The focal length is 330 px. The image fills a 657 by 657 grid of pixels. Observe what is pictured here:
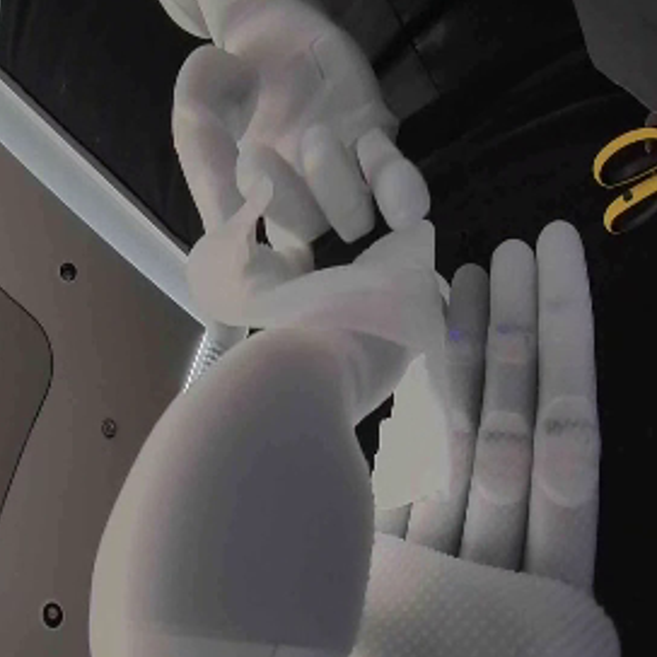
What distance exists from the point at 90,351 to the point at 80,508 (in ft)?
1.60

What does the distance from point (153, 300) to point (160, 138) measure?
560mm

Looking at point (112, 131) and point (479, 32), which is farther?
point (112, 131)

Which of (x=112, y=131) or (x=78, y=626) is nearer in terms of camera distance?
(x=78, y=626)

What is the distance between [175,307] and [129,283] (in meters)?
0.23

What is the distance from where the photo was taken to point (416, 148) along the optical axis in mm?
1099

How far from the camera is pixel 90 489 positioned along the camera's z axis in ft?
3.23

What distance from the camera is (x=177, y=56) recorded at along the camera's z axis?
984 mm

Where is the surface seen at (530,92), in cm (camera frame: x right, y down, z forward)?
(56.7, -56.1, 76.3)

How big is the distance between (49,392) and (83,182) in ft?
2.47

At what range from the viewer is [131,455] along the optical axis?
44.88 inches

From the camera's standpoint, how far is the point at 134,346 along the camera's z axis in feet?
4.10

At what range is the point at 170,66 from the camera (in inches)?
39.58

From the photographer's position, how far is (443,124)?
1.02 metres

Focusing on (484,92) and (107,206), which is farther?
(107,206)

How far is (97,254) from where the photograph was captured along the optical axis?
3.940 ft

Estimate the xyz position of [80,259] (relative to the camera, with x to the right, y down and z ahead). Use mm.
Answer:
(-1022, -257, 1140)

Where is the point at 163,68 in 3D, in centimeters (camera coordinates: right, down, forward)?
(-60.5, -78.4, 100.9)

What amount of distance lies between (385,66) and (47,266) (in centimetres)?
136.5

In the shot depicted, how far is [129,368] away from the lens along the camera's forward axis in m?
1.22

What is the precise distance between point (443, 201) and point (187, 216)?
3.612 feet
